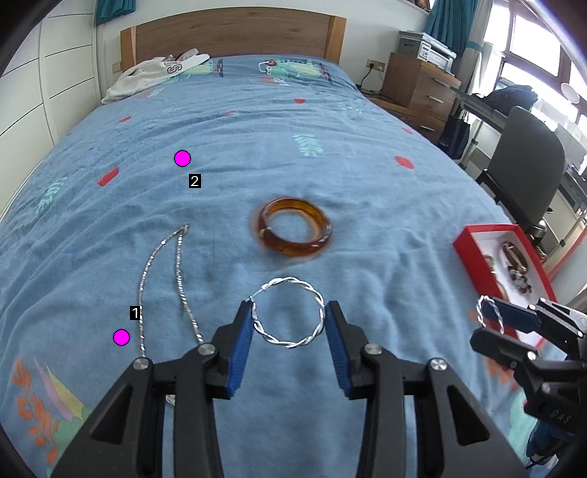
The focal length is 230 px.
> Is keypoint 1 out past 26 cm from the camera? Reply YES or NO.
NO.
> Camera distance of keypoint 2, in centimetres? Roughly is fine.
Close to 30 cm.
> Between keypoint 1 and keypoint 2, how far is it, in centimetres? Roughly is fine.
I get 27 cm.
